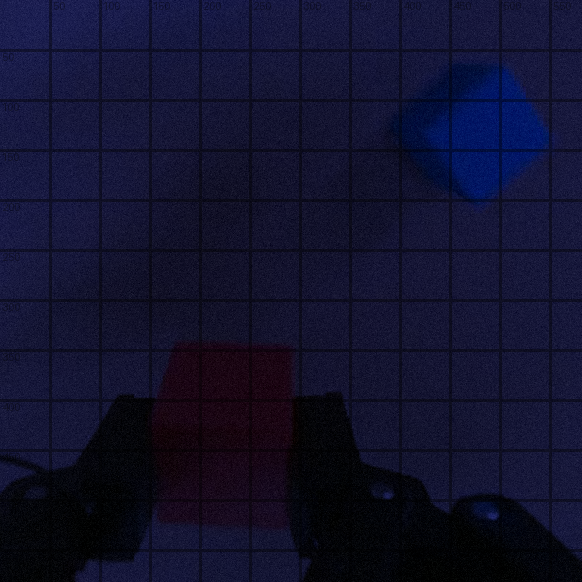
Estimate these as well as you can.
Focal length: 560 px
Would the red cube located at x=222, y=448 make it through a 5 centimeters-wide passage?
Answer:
yes
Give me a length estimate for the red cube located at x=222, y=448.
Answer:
I'd guess 4.3 centimeters.
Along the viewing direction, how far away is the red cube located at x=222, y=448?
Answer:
It's about 12.0 centimeters away.
